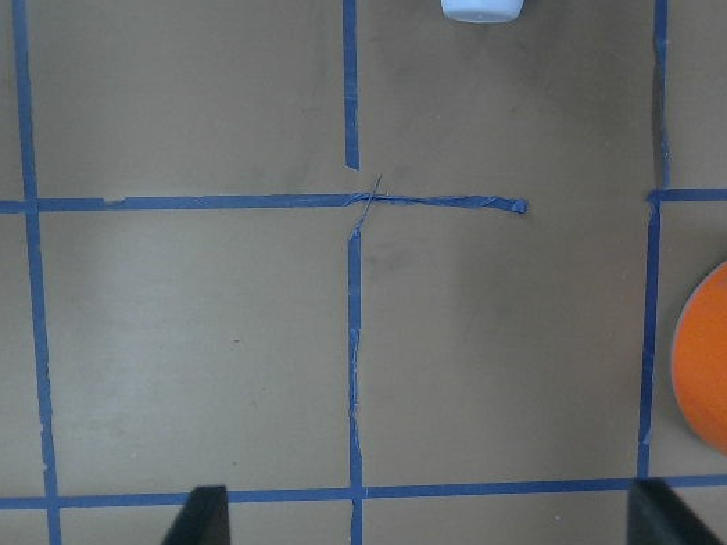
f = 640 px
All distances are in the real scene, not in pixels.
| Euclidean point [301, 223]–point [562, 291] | 21 cm |
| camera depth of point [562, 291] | 51 cm |
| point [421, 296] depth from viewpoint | 51 cm |
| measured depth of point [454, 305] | 51 cm |
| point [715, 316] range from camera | 46 cm |
